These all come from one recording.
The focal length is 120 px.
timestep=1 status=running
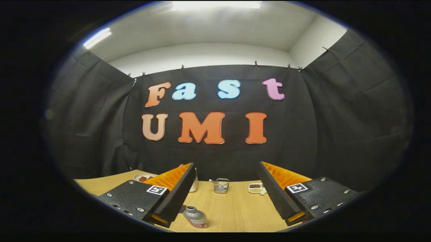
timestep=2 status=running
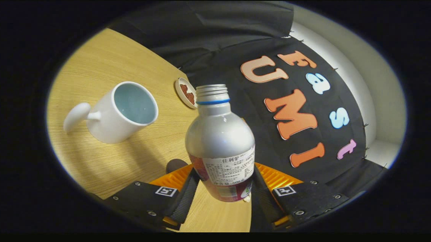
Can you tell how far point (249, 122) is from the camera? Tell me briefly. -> Along the camera's viewing axis, point (249, 122) is 0.801 m out.
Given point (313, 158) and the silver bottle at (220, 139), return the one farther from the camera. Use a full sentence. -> In this photo, of point (313, 158) and the silver bottle at (220, 139), the more distant one is point (313, 158).
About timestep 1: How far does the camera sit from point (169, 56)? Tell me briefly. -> Looking through the camera, point (169, 56) is about 1.507 m away.
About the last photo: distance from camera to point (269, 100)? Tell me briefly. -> The z-distance from the camera to point (269, 100) is 0.767 m.
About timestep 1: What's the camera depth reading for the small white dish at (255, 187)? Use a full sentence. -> The distance between the lens and the small white dish at (255, 187) is 0.699 m.
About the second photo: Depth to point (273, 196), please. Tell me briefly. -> Looking through the camera, point (273, 196) is about 0.068 m away.
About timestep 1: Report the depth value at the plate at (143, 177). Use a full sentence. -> Relative to the camera, the plate at (143, 177) sits at a depth of 0.753 m.
